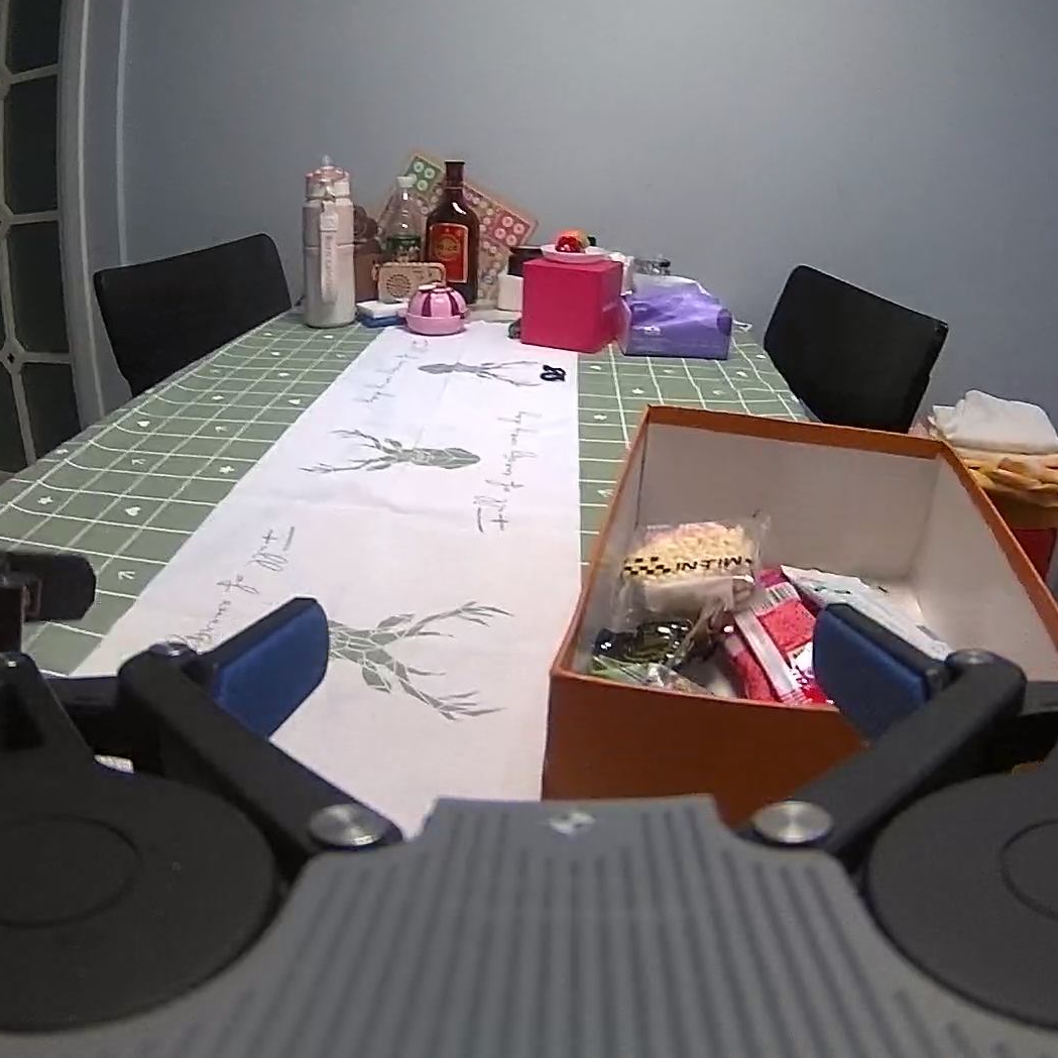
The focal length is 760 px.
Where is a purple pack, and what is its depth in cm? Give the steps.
Pixel: (677, 318)
Endpoints: (629, 315), (731, 320)
Apparent size = sqrt((731 - 629)^2 + (320 - 315)^2) = 102 px
True size: about 14.5 cm
Depth = focal length * true size / apparent size = 760 * 14.5 / 102 = 108.0 cm
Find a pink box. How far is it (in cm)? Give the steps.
Pixel: (571, 300)
Endpoints: (522, 303), (622, 306)
Apparent size = sqrt((622 - 522)^2 + (306 - 303)^2) = 100 px
True size: about 14.5 cm
Depth = focal length * true size / apparent size = 760 * 14.5 / 100 = 110.2 cm
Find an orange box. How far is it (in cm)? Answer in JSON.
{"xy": [873, 504], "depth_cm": 50.2}
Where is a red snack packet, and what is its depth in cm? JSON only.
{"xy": [773, 636], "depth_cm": 39.6}
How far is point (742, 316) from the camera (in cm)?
135.8
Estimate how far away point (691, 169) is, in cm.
127.9
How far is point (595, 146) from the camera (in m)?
1.273
